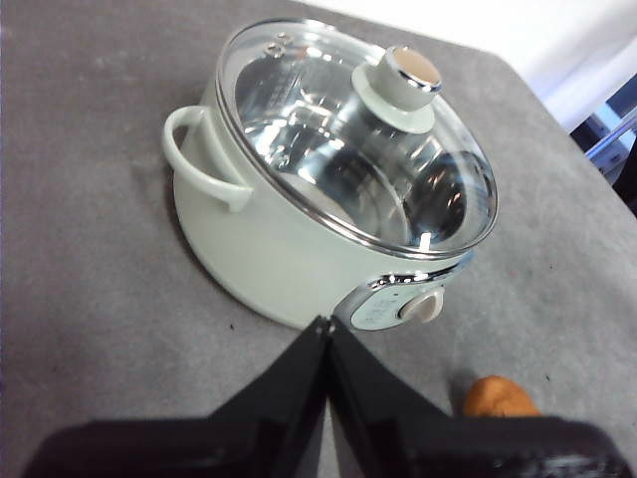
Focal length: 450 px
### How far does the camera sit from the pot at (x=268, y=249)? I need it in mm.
296 millimeters

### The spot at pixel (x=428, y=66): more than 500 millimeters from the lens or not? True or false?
False

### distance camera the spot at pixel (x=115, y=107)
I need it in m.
0.429 meters

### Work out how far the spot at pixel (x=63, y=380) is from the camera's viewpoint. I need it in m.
0.282 meters

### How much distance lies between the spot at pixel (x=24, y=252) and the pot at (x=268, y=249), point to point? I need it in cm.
17.2 centimeters

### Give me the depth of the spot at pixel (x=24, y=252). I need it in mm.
315 millimeters

